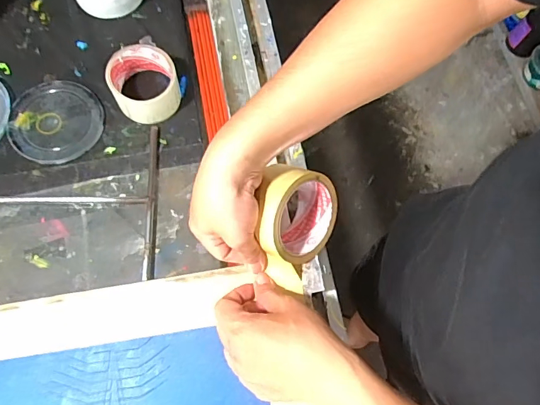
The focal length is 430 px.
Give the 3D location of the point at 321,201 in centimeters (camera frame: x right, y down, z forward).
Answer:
(5.6, -0.1, 46.5)

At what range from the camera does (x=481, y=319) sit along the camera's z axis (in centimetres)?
28.9

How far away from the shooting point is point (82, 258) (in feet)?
1.665

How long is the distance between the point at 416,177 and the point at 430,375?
1206mm

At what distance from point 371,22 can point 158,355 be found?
356 mm

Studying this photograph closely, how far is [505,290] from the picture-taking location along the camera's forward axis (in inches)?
10.84

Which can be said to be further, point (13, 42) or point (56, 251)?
point (13, 42)

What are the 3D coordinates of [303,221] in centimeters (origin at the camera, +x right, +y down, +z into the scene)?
(3.7, 2.1, 47.9)

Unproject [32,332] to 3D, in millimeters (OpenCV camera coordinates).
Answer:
(-240, 132, 436)

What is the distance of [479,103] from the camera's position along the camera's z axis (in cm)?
152.4

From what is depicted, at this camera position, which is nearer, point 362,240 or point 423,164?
point 362,240

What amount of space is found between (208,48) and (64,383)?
0.711 meters

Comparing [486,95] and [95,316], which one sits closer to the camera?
[95,316]

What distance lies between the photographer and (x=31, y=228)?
515 millimetres

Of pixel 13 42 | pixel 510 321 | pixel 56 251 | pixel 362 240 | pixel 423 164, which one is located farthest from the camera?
pixel 423 164

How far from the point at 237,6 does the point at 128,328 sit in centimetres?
44.5

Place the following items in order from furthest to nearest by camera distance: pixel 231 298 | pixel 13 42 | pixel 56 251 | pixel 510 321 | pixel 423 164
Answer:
pixel 423 164 > pixel 13 42 > pixel 56 251 > pixel 231 298 > pixel 510 321

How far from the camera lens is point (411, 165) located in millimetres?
1480

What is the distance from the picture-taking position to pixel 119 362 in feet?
1.403

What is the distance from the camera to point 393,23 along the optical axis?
0.991 ft

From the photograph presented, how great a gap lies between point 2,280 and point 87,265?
9.4 centimetres

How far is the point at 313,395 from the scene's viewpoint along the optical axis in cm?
34.0

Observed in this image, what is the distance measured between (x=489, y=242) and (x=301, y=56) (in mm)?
193
